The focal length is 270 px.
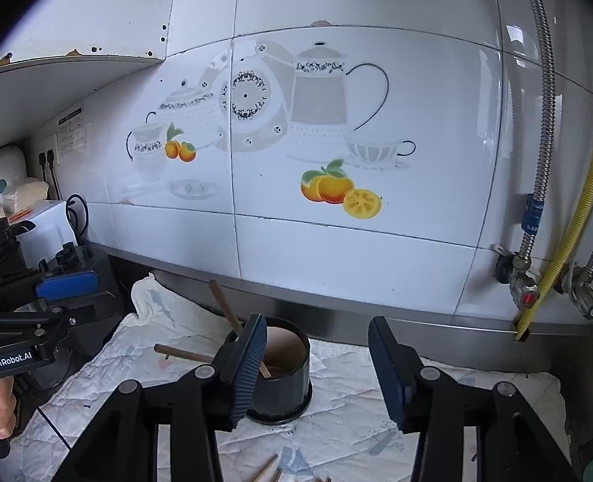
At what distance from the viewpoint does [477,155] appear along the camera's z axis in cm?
23.8

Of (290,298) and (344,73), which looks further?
(290,298)

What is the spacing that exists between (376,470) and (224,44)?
0.57m

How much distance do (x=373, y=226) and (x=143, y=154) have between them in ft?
1.25

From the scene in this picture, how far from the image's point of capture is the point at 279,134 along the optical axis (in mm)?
305

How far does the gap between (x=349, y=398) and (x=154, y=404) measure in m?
0.34

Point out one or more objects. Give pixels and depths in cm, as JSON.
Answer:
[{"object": "holder", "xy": [286, 389], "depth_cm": 26.8}]

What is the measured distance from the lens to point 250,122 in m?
0.31

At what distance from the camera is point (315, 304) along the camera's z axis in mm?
362

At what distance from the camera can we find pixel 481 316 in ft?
1.01

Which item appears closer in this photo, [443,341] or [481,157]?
[481,157]

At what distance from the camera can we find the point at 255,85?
288 mm

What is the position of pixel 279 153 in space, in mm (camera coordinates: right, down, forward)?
(-21, -107, 315)

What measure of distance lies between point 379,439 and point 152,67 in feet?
2.07

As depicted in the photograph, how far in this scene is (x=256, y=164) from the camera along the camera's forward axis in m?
0.33

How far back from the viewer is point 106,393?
0.967 feet

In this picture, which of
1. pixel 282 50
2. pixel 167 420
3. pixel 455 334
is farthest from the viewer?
pixel 455 334

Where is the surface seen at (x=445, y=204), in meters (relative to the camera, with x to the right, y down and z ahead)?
(0.171, -0.044, 0.275)
